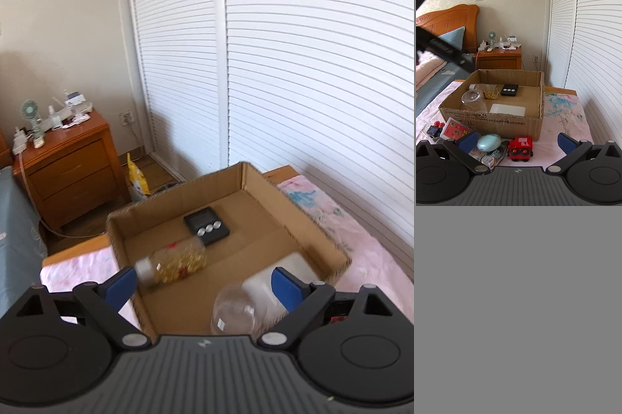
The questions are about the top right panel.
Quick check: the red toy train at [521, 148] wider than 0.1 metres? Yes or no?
no
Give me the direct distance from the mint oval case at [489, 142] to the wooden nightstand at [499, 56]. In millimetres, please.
1030 millimetres
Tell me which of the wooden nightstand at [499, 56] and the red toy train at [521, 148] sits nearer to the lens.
the red toy train
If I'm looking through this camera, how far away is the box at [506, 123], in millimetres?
253 millimetres
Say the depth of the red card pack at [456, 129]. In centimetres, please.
25.3 centimetres
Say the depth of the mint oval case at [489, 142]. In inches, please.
9.6 inches
